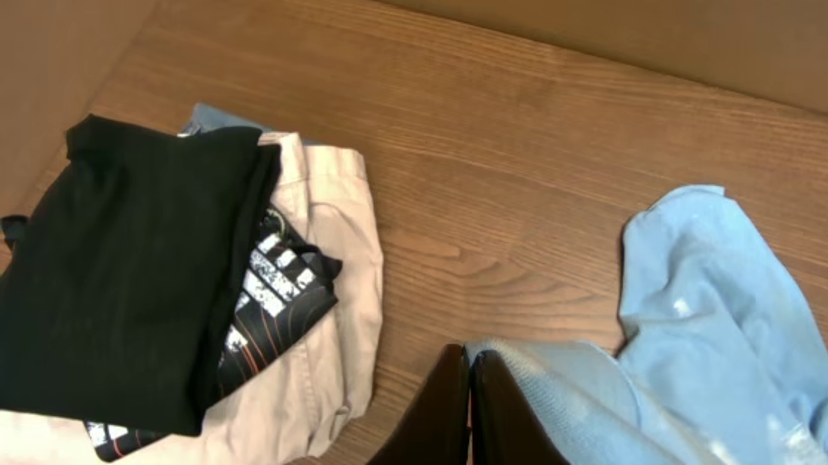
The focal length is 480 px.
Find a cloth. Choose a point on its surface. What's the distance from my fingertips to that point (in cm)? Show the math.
Where the fingertips would meet: pixel (468, 370), depth ≈ 9.5 cm
Cloth: pixel (123, 278), depth ≈ 32.9 cm
Ahead = object depth - fingertip depth = 32.9 - 9.5 = 23.4 cm
Right of the fingertips ≈ -24.2 cm
Down from the fingertips ≈ 2.0 cm
Distance = sqrt(ahead^2 + right^2 + down^2) = sqrt(23.4^2 + (-24.2)^2 + 2.0^2) = 33.7 cm
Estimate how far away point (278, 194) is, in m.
0.41
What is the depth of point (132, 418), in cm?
30.2
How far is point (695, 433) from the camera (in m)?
0.37
